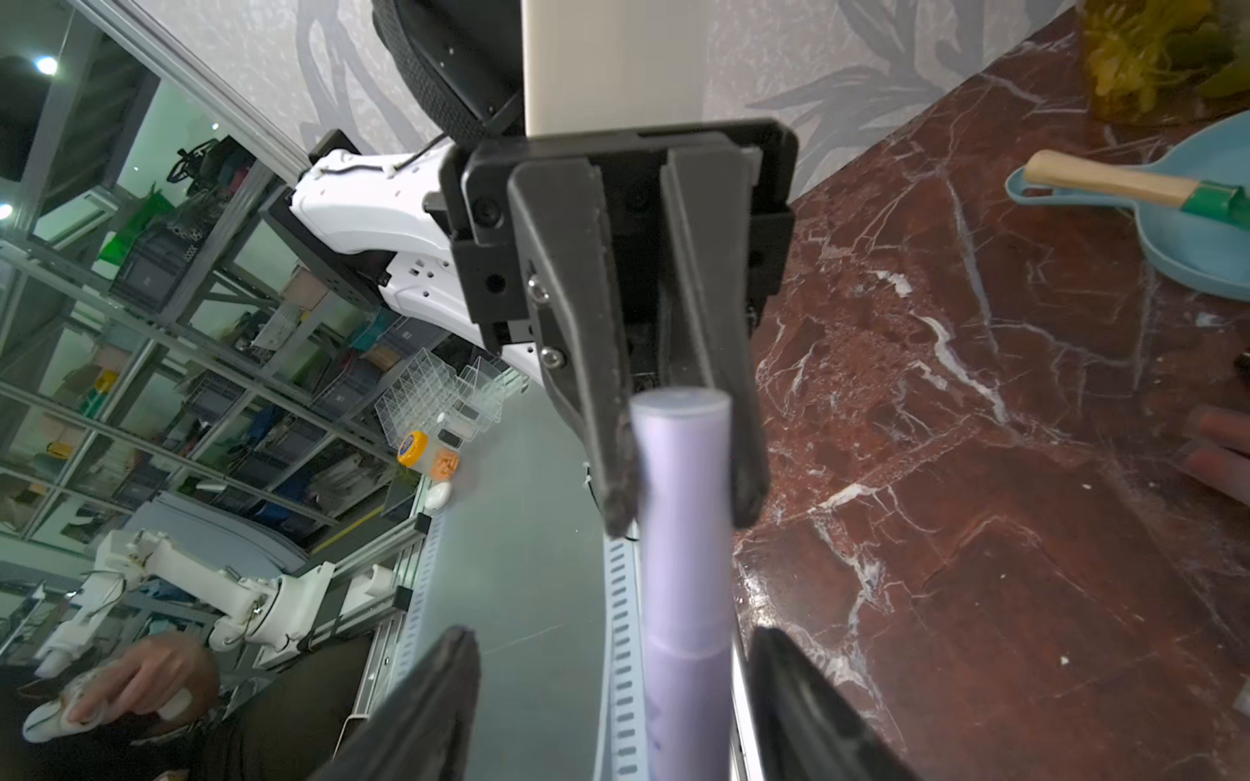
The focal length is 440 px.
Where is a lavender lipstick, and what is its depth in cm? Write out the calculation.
Position in the image: (683, 575)
Edge pixels: (640, 585), (733, 584)
Apparent span = √((733 - 640)² + (585 - 584)²) = 93 px
True span ≈ 1.5 cm
Depth = focal length × true span / apparent span = 440 × 1.5 / 93 = 7.1 cm
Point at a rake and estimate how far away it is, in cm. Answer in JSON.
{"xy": [1110, 181], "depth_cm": 30.3}
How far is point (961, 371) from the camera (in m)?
0.345
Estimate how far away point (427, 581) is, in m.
0.674
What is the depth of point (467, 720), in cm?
8.9
